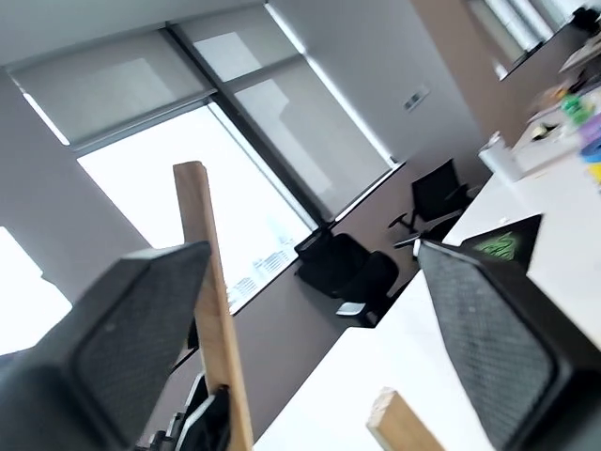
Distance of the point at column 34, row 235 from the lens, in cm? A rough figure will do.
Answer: 132 centimeters
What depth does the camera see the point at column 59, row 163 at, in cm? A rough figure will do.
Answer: 141 centimeters
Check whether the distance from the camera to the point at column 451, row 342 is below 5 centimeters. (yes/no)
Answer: No
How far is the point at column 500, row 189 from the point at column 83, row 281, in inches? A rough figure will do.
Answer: 73 inches
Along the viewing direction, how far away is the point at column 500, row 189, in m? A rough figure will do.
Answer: 1.07 meters
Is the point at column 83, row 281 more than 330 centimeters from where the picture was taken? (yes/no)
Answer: No
